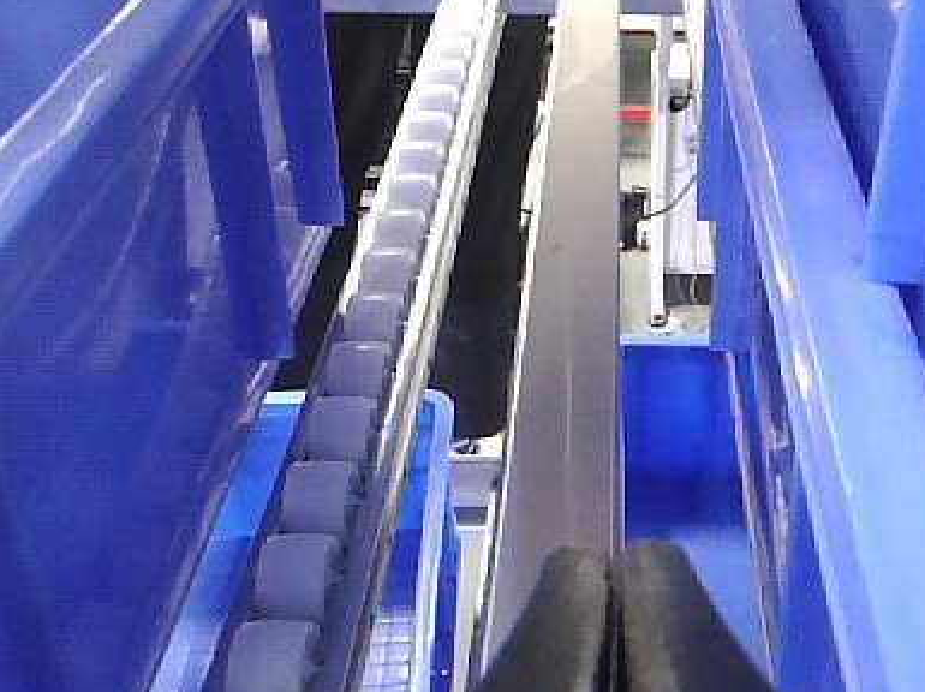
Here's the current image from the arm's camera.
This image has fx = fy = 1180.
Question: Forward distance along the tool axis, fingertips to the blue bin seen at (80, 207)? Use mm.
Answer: It's 129 millimetres.

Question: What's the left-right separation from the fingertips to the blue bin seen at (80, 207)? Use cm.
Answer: That's 10.4 centimetres left.

